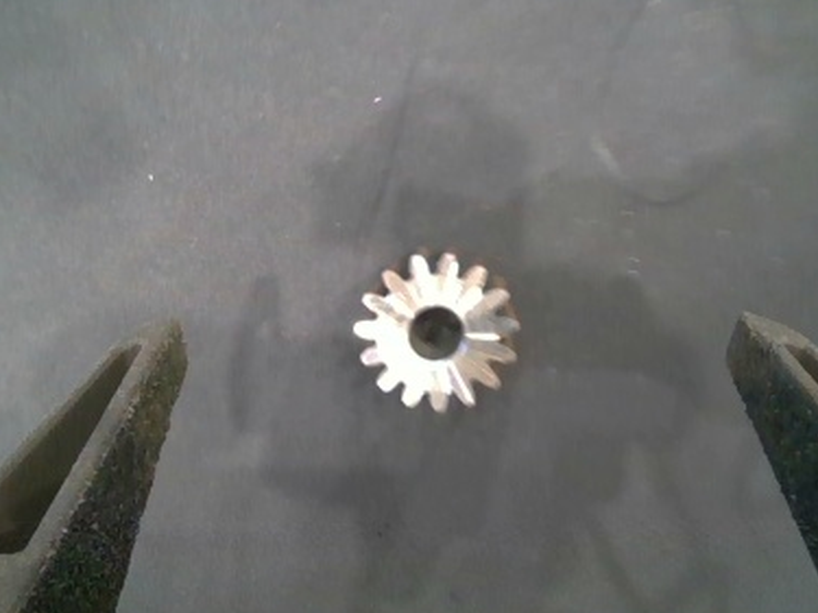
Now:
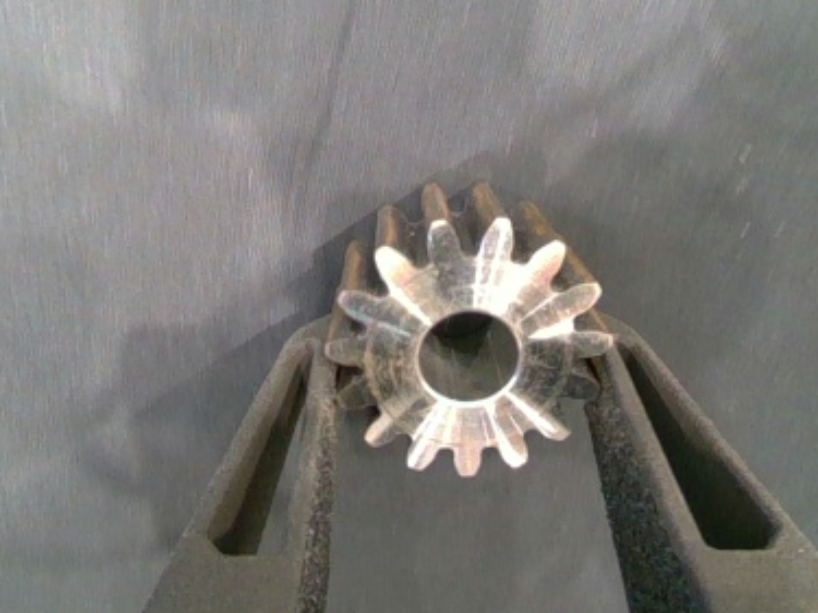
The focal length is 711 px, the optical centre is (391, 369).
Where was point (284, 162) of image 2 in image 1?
[356, 218]
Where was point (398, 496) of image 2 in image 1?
[405, 429]
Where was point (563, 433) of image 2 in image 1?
[505, 368]
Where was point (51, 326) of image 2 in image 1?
[214, 309]
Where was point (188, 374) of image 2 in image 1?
[290, 343]
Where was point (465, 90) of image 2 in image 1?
[457, 182]
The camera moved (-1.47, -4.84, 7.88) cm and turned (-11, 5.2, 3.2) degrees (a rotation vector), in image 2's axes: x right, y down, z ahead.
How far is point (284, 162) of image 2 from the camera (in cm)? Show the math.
Same point in image 1: (356, 218)
Lens distortion: small
Without the rotation = (356, 218) rotated by (11, -5.2, -3.2) degrees = (273, 69)
Shift in y = 69 − 162 = -93 px
Pixels from centre = 69 − 369 = -300 px
Depth = (focal length × move down − pixels from centre × move ahead) ÷ shift = (711 × (-4.84) − (-300) × 7.88) ÷ (-93) = (-3441.24 − (-2364)) ÷ (-93) = -1077.24 ÷ (-93) = 11.6 cm
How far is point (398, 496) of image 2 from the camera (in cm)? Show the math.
Same point in image 1: (405, 429)
Lens distortion: small
Without the rotation = (405, 429) rotated by (11, -5.2, -3.2) degrees = (340, 293)
Shift in y = 293 − 496 = -203 px
Pixels from centre = 293 − 369 = -76 px
Depth = (focal length × move down − pixels from centre × move ahead) ÷ shift = (711 × (-4.84) − (-76) × 7.88) ÷ (-203) = (-3441.24 − (-598.88)) ÷ (-203) = -2842.36 ÷ (-203) = 14.0 cm
